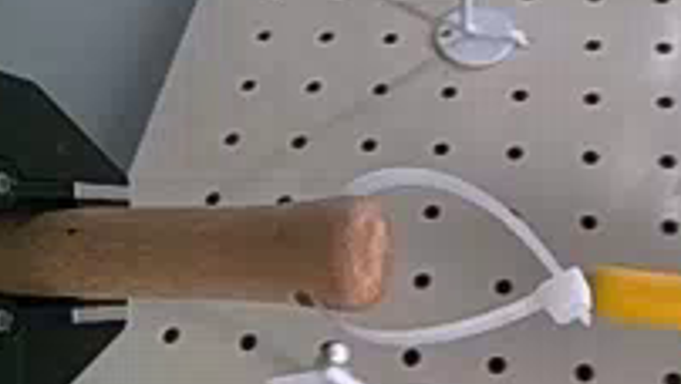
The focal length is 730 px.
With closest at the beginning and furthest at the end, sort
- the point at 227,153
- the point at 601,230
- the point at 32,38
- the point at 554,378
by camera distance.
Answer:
the point at 554,378, the point at 601,230, the point at 227,153, the point at 32,38

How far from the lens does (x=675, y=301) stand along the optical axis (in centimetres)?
14.3

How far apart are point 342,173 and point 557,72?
99 mm

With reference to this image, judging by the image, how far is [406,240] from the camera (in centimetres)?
26.9

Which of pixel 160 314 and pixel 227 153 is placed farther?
pixel 227 153

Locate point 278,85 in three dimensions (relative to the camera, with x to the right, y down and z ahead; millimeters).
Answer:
(-25, -45, 322)

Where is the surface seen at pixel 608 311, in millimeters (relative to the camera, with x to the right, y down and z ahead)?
(57, 25, 148)

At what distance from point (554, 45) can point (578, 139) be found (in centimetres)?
5.0

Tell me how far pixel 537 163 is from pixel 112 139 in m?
0.209

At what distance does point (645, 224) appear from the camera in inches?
10.00

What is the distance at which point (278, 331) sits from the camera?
257 millimetres

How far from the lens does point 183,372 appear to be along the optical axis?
0.838 feet

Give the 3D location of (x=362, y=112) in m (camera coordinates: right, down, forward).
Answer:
(0.010, -0.032, 0.306)

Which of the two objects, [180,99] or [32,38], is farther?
[32,38]

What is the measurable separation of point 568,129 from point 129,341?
0.183 meters

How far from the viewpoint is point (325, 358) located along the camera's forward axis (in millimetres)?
248

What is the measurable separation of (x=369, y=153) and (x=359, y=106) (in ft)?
0.081

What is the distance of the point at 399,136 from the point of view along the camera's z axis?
11.62 inches

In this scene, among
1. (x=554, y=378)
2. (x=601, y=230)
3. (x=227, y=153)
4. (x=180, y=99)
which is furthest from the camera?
(x=180, y=99)

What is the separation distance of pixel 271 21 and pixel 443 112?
97 mm

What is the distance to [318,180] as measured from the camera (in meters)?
0.291

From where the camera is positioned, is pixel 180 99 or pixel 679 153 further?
pixel 180 99

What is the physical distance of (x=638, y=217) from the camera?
10.09 inches
